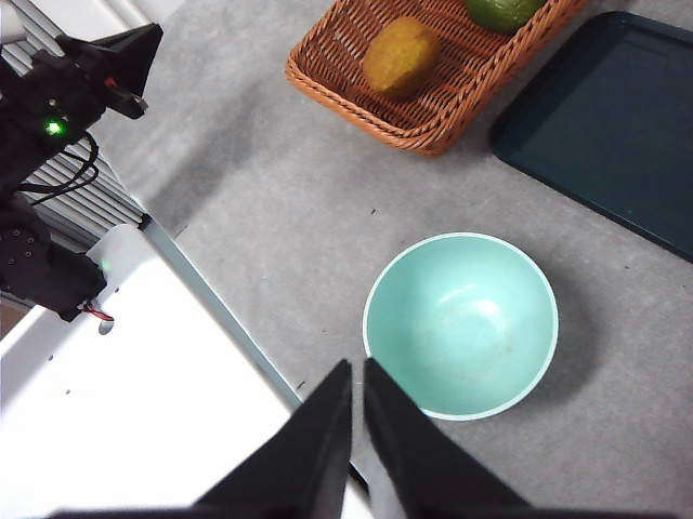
Comparing how far the golden fruit near (x=402, y=56) and the bowl near (x=461, y=324) are from the camera, the farther is the golden fruit.
The Euclidean distance from the bowl near (x=461, y=324) to the plate near (x=606, y=120) measures 0.194 m.
Ranking the plate near (x=606, y=120) and the basket near (x=433, y=77) by depth, the farther comes out as the basket.
Along the camera's viewing axis, point (x=676, y=493) is 0.271 m out.
The image puts point (x=122, y=107) at a depth of 0.411 m.
Looking at point (x=117, y=292) and point (x=395, y=288), the camera sits closer to point (x=395, y=288).
